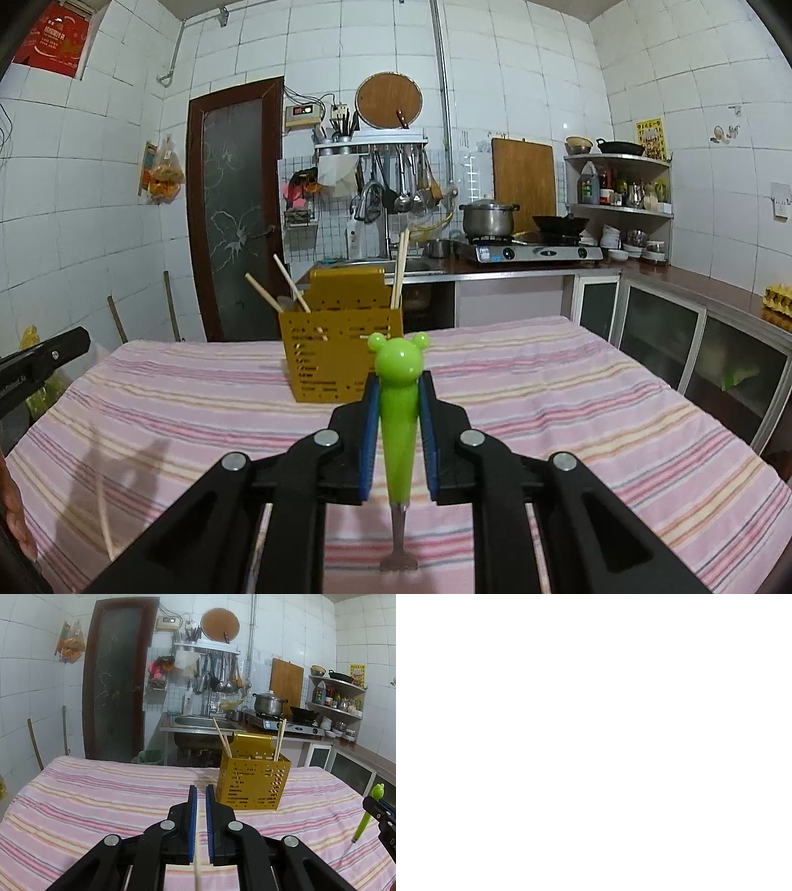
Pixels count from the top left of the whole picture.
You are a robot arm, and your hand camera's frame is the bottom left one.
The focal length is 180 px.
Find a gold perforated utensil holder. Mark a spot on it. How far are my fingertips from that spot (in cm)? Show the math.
Where the fingertips would meet: at (200, 793), depth ≈ 13.1 cm
Gold perforated utensil holder: at (252, 784), depth ≈ 37.9 cm
Ahead = object depth − fingertip depth = 37.9 − 13.1 = 24.8 cm
Right of the fingertips ≈ 11.3 cm
Down from the fingertips ≈ 4.8 cm
Distance = √(ahead² + right² + down²) = √(24.8² + 11.3² + 4.8²) = 27.7 cm
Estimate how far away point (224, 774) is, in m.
0.380
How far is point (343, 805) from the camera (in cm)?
39.3
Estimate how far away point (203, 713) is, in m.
1.621
